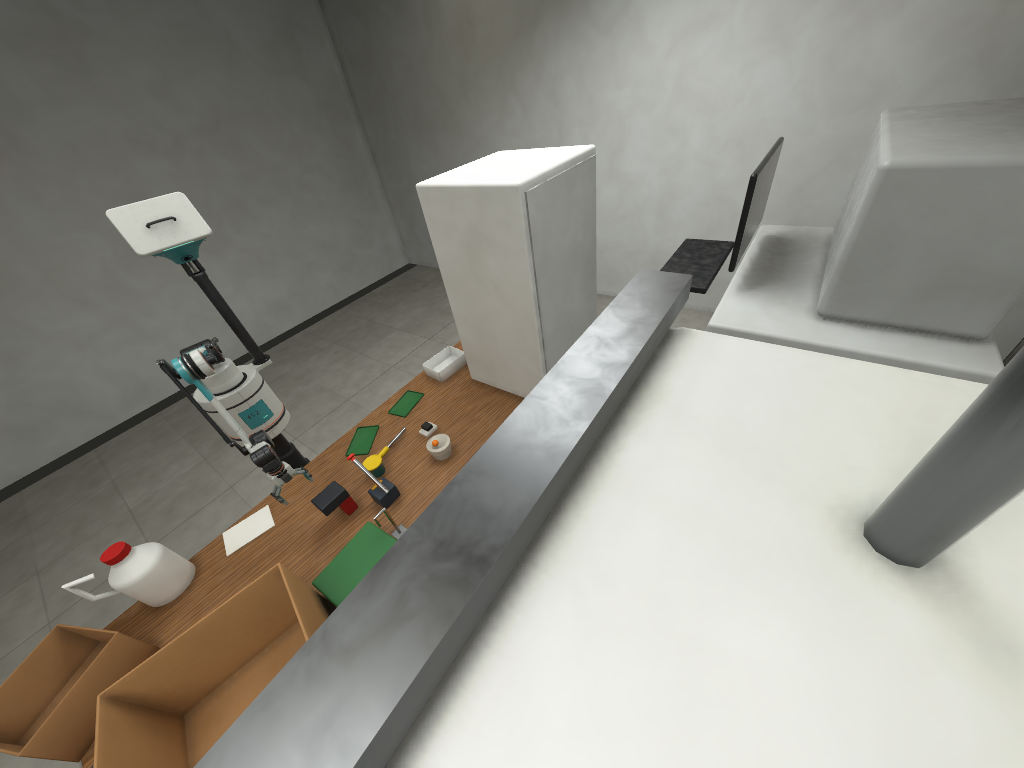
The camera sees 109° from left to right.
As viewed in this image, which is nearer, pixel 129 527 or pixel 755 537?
pixel 755 537

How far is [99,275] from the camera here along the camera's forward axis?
12.000 feet

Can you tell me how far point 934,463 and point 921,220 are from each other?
1656 millimetres

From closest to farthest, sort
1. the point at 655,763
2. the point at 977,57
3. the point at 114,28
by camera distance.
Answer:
the point at 655,763, the point at 977,57, the point at 114,28

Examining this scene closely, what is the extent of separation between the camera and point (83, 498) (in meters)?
3.265

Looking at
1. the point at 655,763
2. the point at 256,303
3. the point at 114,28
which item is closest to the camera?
the point at 655,763

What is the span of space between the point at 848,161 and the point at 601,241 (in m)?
2.098

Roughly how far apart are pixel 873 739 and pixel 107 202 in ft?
18.780

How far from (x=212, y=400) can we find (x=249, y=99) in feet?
15.512

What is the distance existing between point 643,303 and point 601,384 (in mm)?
231

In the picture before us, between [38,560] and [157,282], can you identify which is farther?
[157,282]

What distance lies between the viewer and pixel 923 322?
57.58 inches

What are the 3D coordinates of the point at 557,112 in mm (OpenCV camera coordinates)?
(456, -2723, 3661)

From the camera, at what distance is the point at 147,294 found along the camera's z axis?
3.973 m

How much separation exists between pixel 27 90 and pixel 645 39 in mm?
5145

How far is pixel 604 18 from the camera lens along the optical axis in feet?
9.925

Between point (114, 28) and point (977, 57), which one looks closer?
point (977, 57)

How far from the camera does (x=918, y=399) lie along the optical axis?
0.465 meters

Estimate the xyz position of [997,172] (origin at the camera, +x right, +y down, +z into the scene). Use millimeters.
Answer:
(1526, -665, 1147)

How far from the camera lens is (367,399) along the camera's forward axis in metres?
3.725

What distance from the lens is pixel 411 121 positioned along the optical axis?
15.520ft

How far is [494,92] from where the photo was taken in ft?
12.799

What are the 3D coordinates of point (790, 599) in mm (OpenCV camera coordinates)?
(249, 192, 326)
